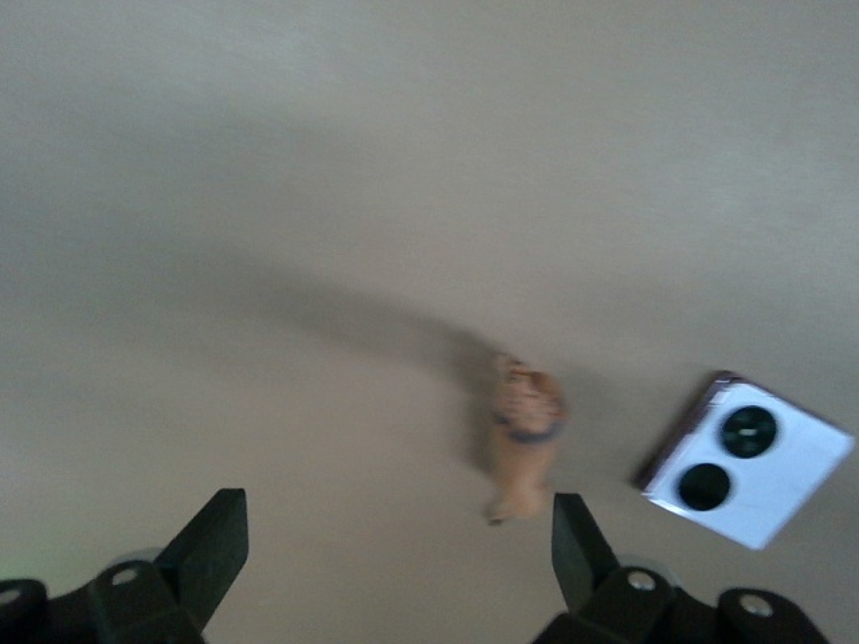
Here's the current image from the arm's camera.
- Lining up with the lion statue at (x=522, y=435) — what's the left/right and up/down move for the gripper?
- right by 5.0 cm / up by 0.9 cm
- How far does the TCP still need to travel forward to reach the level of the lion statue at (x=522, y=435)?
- about 6.7 cm
